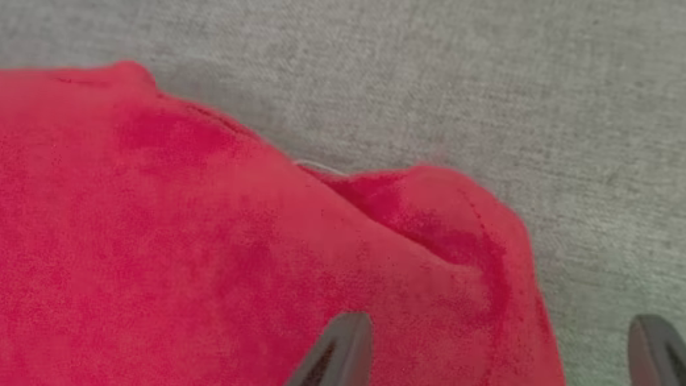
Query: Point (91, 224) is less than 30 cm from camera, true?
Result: yes
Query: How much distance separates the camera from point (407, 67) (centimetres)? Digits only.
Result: 15
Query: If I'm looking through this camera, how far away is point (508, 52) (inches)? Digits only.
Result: 6
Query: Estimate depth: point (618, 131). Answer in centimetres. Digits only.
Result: 14
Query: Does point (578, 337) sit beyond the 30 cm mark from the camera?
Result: no
